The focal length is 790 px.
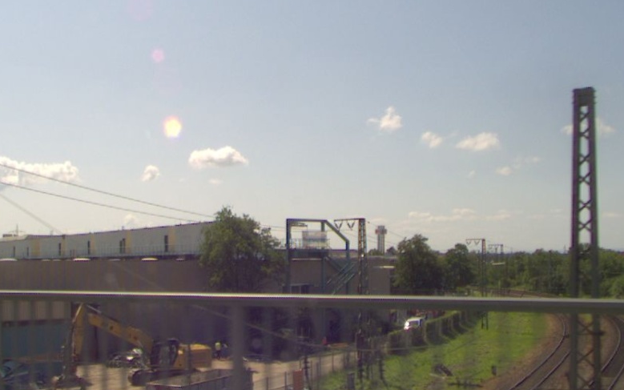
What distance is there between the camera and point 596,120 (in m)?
16.6

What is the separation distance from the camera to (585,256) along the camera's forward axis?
16545mm

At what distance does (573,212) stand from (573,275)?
122 centimetres

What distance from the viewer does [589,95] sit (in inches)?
649

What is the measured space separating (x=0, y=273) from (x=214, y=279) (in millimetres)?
20652

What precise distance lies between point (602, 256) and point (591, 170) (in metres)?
1.68

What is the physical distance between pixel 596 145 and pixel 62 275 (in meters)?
64.3

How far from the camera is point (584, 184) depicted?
1643 centimetres

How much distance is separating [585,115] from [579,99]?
1.11ft

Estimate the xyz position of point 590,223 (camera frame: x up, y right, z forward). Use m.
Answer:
(-0.58, 5.44, 16.21)

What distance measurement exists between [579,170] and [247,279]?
206 ft

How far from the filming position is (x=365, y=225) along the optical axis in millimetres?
62504

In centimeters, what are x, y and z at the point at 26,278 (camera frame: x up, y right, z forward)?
(-743, -2673, 7076)

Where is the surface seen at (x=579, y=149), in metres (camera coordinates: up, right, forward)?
(0.83, 5.27, 16.50)

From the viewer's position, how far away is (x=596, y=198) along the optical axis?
16267mm

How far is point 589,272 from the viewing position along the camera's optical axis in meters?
16.1

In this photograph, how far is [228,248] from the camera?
7730 cm

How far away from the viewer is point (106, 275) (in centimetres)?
7574
